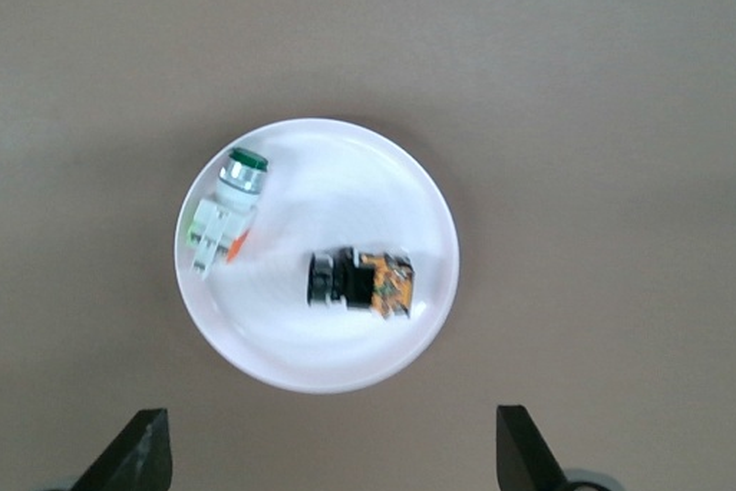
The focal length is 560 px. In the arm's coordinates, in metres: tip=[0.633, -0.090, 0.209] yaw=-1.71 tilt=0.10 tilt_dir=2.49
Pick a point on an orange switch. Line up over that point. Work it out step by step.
Orange switch: pixel (360, 282)
Where the gripper would land: (365, 238)
Offset right in the image ≈ -0.002 m
Offset up in the image ≈ -0.021 m
Image right, in the arm's axes = (cos(yaw), sin(yaw)) = (cos(-1.71), sin(-1.71)) = (-0.139, -0.990)
Image up, in the arm's axes = (-sin(yaw), cos(yaw)) = (0.990, -0.139)
Move = offset right · image right + offset up · image up = -0.002 · (-0.139, -0.990) + (-0.021) · (0.990, -0.139) = (-0.021, 0.005) m
New position = tip + move = (0.633, -0.090) + (-0.021, 0.005) = (0.612, -0.085) m
Distance to move = √((-0.021)² + 0.005²) = 0.022 m
Lined up before moving (within 0.02 m)? 0.022 ≥ 0.02, so no
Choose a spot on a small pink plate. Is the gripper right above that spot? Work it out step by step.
Small pink plate: pixel (324, 362)
Where the gripper would land: (365, 238)
Offset right in the image ≈ -0.030 m
Offset up in the image ≈ -0.089 m
Image right, in the arm's axes = (cos(yaw), sin(yaw)) = (cos(-1.71), sin(-1.71)) = (-0.139, -0.990)
Image up, in the arm's axes = (-sin(yaw), cos(yaw)) = (0.990, -0.139)
Move = offset right · image right + offset up · image up = -0.030 · (-0.139, -0.990) + (-0.089) · (0.990, -0.139) = (-0.084, 0.042) m
New position = tip + move = (0.633, -0.090) + (-0.084, 0.042) = (0.549, -0.048) m
Distance to move = √((-0.084)² + 0.042²) = 0.094 m
Lined up (within 0.02 m)? 0.094 ≥ 0.02, so no
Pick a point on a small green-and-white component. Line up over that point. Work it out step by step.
Small green-and-white component: pixel (224, 211)
Where the gripper would land: (365, 238)
Offset right in the image ≈ -0.084 m
Offset up in the image ≈ 0.026 m
Image right, in the arm's axes = (cos(yaw), sin(yaw)) = (cos(-1.71), sin(-1.71)) = (-0.139, -0.990)
Image up, in the arm's axes = (-sin(yaw), cos(yaw)) = (0.990, -0.139)
Move = offset right · image right + offset up · image up = -0.084 · (-0.139, -0.990) + 0.026 · (0.990, -0.139) = (0.037, 0.080) m
New position = tip + move = (0.633, -0.090) + (0.037, 0.080) = (0.670, -0.010) m
Distance to move = √(0.037² + 0.080²) = 0.088 m
Lined up before moving (within 0.02 m)? 0.088 ≥ 0.02, so no
